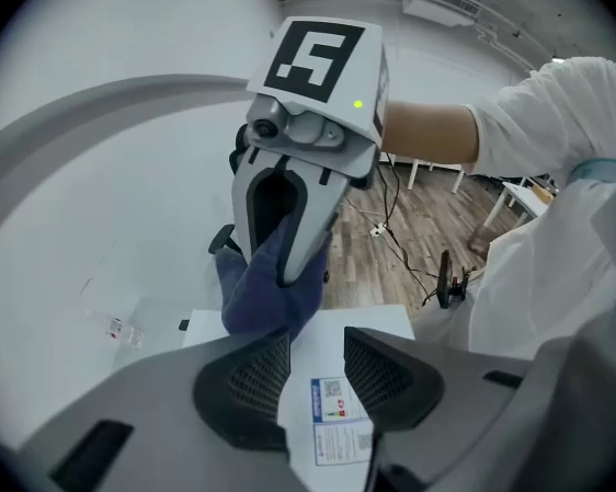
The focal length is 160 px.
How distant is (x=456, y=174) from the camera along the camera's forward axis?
2749 mm

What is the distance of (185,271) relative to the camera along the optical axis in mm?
783

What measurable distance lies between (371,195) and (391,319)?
2.370 metres

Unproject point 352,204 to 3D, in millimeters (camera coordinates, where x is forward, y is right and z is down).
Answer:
(2112, 584, -557)

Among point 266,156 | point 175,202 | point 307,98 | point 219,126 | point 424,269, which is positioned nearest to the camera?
point 307,98

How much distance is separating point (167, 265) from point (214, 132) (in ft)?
2.895

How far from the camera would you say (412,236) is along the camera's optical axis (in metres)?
1.617

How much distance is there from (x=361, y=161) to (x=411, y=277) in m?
1.508

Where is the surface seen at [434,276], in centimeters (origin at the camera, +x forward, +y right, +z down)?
(124.9, 114.4, 27.5)

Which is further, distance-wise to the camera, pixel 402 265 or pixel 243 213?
pixel 402 265

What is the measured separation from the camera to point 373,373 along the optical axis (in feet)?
0.197

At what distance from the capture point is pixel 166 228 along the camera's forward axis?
664mm

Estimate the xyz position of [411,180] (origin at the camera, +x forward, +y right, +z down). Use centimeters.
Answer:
(225.0, 162.6, -105.9)

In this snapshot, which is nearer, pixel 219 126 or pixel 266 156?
pixel 266 156

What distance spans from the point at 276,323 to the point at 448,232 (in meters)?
2.269

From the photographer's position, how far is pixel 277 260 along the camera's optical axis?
12.7 centimetres

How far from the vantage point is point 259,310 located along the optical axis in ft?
0.369

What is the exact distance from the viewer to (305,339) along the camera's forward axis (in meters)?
0.172

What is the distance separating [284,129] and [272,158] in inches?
1.07

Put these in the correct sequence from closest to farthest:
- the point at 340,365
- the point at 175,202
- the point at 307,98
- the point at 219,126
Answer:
the point at 307,98
the point at 340,365
the point at 175,202
the point at 219,126

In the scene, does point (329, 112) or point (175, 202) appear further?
point (175, 202)

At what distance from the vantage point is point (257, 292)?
0.115 m

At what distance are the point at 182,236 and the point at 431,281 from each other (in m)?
1.846
